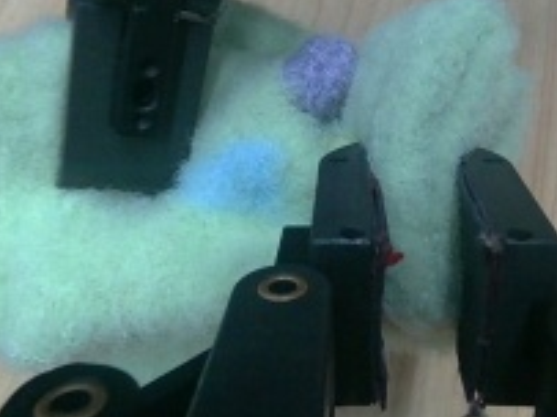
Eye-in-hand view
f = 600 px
Please identify which of the fuzzy green sock near (185, 229) and the point at (253, 319) is nearest the camera. Reply in plain English.
I'd say the point at (253, 319).
Work out how far the point at (64, 185) is from the camera's viewpoint. Roughly is fine. Reply in plain English.
I'd estimate 105 millimeters.
Please report the distance between the lens and the point at (401, 237). Roughly is fine. Reply in plain English.
86 millimeters.
How far is the fuzzy green sock near (185, 229) away from the point at (303, 319)? Roughly is fine. Reply in plain English.
Just about 42 millimeters.
How far away does the point at (130, 83) sit from the point where this was shot? Roughly is fine. Reply in plain English.
I'd say 97 millimeters.
what depth is the point at (390, 144) at
Roughly is fine. Reply in plain English.
Around 90 millimeters.
is the point at (303, 319) closer than 90 millimeters to the camera
(Y/N)
Y.
In the actual world, the point at (64, 185) is how far from the point at (130, 83)? Roughly is fine. Reply in plain English.
It's about 22 millimeters.
